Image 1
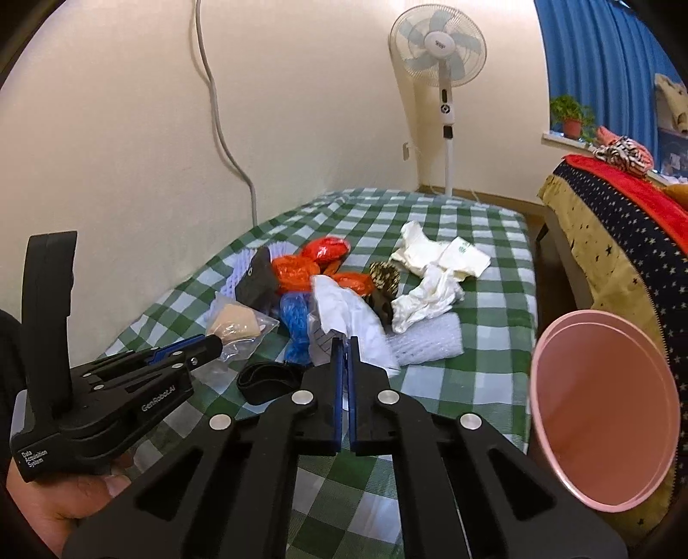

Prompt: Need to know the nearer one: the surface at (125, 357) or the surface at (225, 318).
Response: The surface at (125, 357) is nearer the lens.

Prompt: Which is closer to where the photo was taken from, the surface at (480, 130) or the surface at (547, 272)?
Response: Closer: the surface at (547, 272)

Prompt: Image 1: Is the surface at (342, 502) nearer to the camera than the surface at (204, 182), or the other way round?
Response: The surface at (342, 502) sits closer.

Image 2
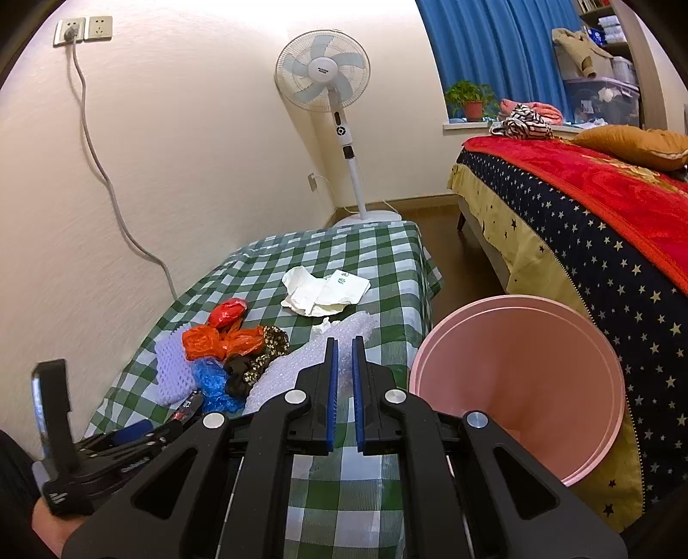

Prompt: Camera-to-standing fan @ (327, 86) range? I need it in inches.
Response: The standing fan @ (327, 86) sits about 38.6 inches away.

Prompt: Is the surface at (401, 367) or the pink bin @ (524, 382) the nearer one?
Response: The surface at (401, 367).

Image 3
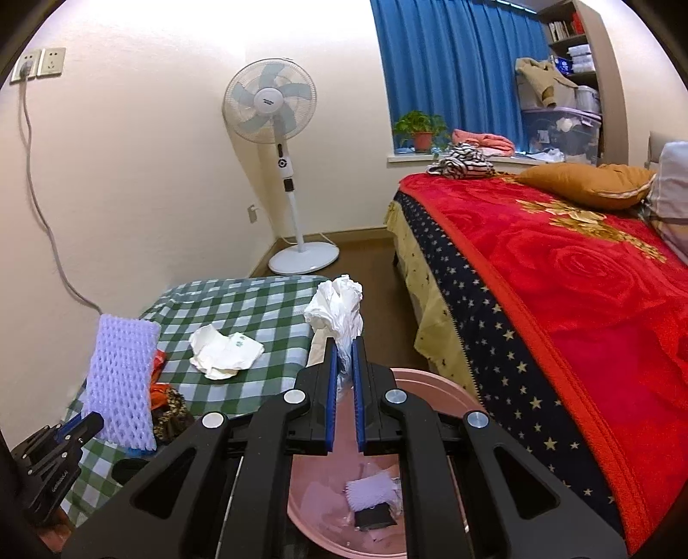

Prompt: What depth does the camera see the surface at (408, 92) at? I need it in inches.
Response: 65.3 inches or so.

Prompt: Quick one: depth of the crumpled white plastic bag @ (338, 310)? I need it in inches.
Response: The camera is 5.2 inches from the crumpled white plastic bag @ (338, 310).

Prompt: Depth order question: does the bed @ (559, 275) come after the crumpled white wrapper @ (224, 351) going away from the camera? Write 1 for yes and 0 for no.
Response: 0

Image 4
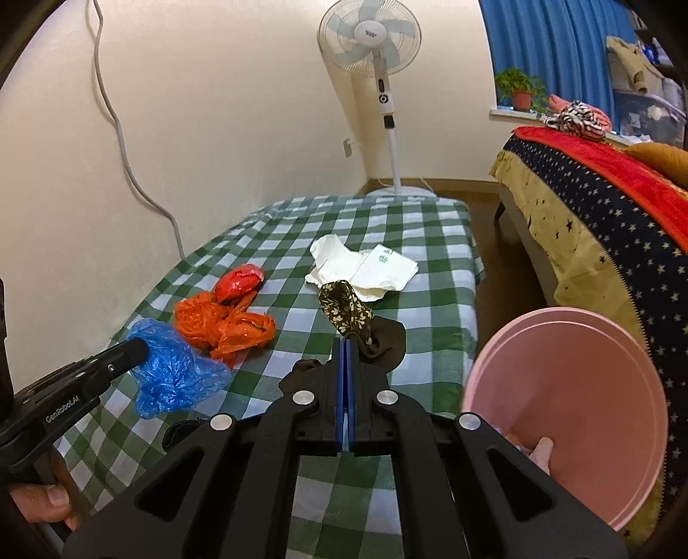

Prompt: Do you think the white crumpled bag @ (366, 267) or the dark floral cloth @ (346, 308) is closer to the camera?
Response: The nearer one is the dark floral cloth.

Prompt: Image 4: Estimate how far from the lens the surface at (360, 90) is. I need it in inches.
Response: The surface at (360, 90) sits about 46.4 inches away.

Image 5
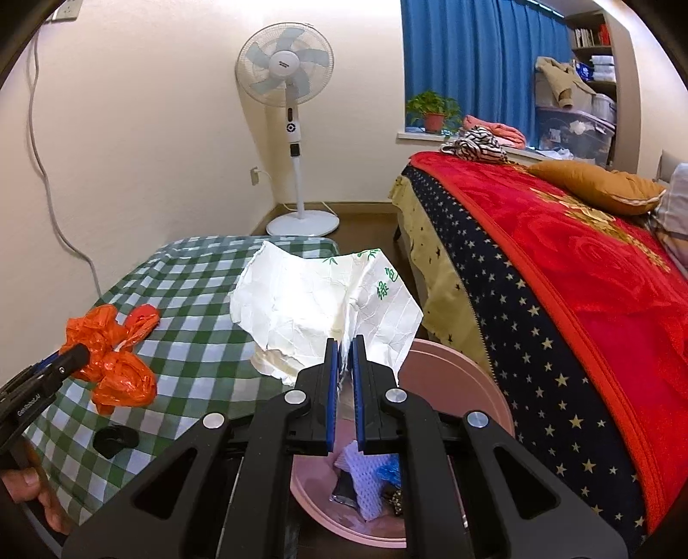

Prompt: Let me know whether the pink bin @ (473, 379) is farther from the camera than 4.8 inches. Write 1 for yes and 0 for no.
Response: 1

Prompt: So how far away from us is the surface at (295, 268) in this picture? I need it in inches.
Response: 6.1 inches, roughly.

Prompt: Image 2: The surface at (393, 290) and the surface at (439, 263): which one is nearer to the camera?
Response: The surface at (393, 290) is closest.

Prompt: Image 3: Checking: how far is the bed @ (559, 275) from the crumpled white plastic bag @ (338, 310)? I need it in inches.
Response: Estimated: 10.9 inches.

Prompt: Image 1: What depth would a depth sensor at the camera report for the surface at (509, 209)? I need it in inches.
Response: Depth: 51.3 inches.

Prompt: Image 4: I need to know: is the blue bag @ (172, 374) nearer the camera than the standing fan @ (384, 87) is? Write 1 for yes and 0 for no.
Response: 1

